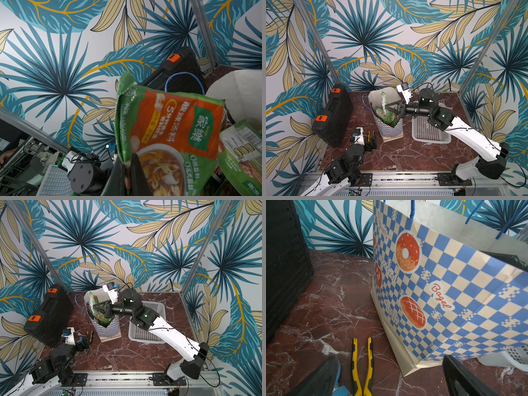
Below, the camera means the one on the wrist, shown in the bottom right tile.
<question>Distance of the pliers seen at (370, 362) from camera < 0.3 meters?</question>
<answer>yes</answer>
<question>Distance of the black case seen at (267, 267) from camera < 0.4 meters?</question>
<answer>yes</answer>
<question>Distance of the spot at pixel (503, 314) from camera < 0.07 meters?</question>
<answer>no</answer>
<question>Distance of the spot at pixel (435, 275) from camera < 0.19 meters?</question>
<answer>yes</answer>
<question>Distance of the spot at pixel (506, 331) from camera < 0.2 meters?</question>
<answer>yes</answer>
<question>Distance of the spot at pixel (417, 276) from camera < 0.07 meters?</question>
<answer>no</answer>
